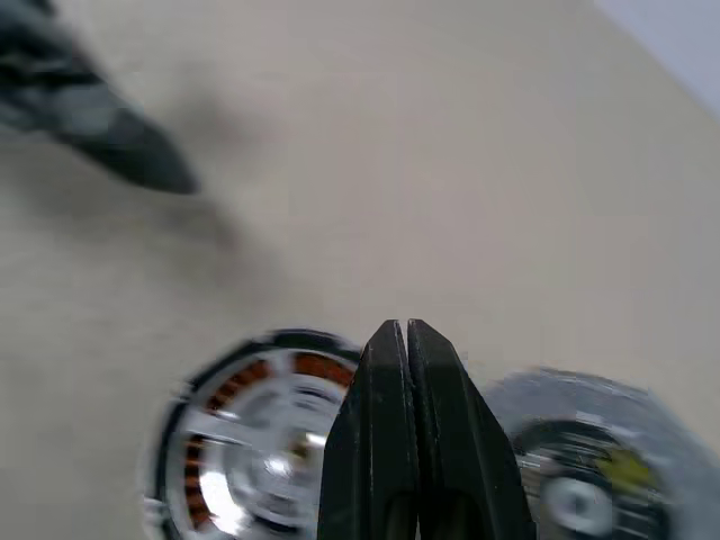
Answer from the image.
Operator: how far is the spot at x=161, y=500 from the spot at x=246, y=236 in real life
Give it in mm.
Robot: 126
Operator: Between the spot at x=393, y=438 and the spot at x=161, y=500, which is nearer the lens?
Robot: spot at x=393, y=438
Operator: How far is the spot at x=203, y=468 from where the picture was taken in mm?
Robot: 135
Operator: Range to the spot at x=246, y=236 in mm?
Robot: 224
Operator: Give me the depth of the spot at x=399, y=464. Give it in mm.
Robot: 62
